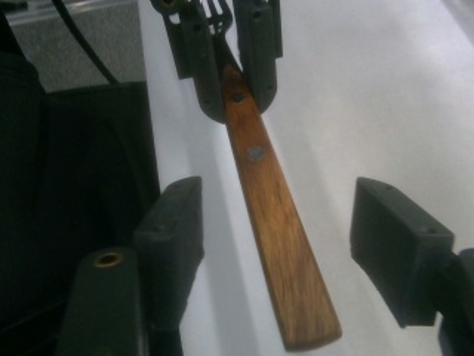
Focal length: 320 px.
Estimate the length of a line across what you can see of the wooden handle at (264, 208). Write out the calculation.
Actual size ≈ 1.4 cm
Edge pixels: (249, 214), (292, 200)
Apparent size = √((292 - 249)² + (214 - 200)²) = 45 px
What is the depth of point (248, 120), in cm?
12.0
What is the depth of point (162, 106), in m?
0.199
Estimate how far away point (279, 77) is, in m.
0.207
